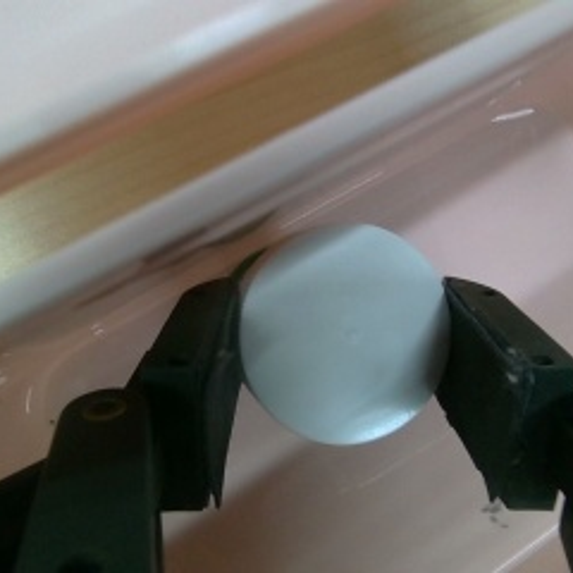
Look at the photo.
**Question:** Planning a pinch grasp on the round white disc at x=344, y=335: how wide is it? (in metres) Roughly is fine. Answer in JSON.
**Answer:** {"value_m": 0.04}

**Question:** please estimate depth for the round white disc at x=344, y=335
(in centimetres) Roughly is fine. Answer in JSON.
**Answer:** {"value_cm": 9}

